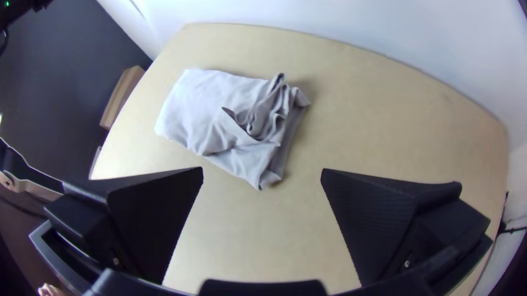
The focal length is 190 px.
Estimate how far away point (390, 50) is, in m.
0.352
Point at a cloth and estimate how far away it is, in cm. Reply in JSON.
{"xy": [231, 114], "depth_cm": 31.8}
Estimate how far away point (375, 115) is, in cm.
31.1
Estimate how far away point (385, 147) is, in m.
0.283
